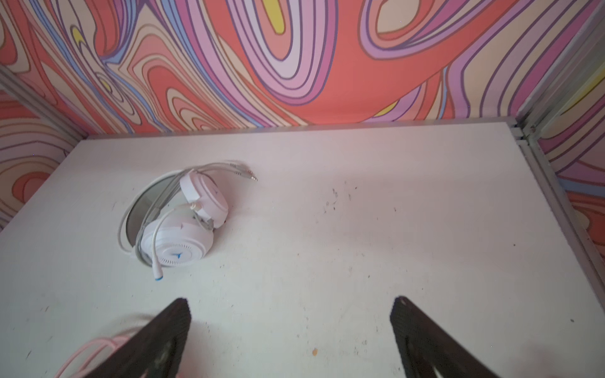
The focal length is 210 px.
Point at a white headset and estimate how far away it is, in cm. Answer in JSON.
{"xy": [175, 239], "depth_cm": 29.8}
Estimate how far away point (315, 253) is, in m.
0.336
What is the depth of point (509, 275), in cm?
26.9
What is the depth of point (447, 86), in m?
0.397
